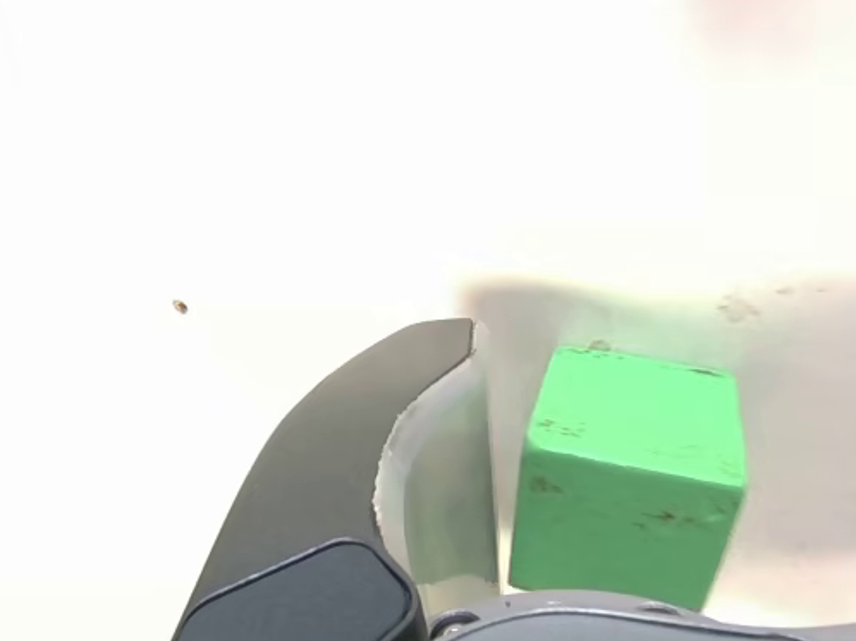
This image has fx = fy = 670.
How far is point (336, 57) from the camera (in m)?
0.133
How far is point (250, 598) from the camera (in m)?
0.069
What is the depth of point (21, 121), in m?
0.160
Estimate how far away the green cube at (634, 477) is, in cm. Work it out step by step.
Physical size: about 3.8 cm
Endpoints: (521, 464), (742, 491)
Size in pixels = sqrt((742 - 521)^2 + (491 - 464)^2) = 223 px
Depth = focal length * physical size / size in pixels = 670 * 3.8 / 223 = 11.4 cm
